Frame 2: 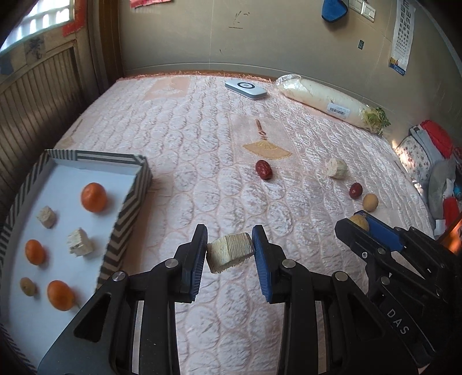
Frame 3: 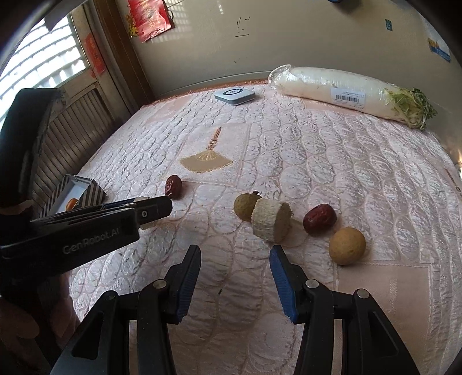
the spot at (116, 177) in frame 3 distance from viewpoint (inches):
9.9
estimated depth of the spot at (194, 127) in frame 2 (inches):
10.8
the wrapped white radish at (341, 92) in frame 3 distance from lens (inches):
8.1
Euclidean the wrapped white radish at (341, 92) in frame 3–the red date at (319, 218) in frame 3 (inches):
9.5
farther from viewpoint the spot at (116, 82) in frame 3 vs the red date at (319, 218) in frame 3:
spot at (116, 82) in frame 3
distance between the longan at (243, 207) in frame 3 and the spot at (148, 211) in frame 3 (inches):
2.9
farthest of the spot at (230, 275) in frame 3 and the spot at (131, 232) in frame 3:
spot at (230, 275) in frame 3
